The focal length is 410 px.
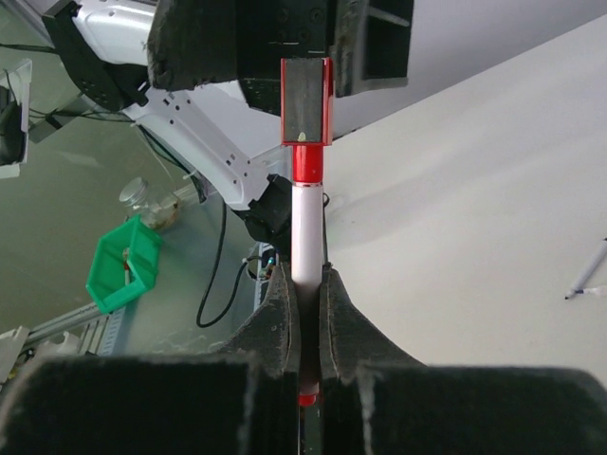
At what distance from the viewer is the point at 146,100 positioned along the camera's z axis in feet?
1.518

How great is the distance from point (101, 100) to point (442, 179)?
0.468 metres

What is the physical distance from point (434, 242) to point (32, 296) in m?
1.718

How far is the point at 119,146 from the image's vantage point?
1.115 meters

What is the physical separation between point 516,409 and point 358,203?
657mm

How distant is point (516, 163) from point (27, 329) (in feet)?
3.539

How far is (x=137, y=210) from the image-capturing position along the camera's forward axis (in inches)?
36.36

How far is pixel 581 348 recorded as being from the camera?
0.392 meters

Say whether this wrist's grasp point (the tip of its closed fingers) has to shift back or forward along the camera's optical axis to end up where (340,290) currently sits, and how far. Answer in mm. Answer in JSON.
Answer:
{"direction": "back", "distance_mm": 32}

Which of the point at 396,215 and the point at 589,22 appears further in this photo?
the point at 589,22

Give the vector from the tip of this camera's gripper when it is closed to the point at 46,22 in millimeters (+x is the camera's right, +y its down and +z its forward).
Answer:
(-242, -208, 235)

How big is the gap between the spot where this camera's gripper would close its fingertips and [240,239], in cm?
64.7

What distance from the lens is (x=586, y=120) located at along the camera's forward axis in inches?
21.30

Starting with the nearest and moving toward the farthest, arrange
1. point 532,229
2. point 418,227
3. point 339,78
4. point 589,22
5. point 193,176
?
point 339,78 < point 532,229 < point 418,227 < point 589,22 < point 193,176

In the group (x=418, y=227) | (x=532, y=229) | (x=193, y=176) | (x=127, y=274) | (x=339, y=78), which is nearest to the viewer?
(x=339, y=78)

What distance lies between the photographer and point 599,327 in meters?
0.394

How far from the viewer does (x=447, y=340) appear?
468mm

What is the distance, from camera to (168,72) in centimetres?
11.6

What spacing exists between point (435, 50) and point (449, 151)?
0.237m

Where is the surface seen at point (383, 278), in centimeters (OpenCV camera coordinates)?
(11.2, 7.0, 56.7)

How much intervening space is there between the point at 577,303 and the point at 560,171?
0.191 m

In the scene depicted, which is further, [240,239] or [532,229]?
[240,239]

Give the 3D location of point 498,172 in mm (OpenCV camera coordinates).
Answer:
(276, -77, 569)

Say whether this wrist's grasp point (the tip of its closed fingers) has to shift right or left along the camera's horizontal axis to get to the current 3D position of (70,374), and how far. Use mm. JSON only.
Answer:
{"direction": "left", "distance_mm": 22}

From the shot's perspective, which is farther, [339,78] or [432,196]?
[432,196]

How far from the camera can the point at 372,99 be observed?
829 millimetres

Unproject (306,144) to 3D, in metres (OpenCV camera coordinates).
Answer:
(0.001, -0.023, 0.113)
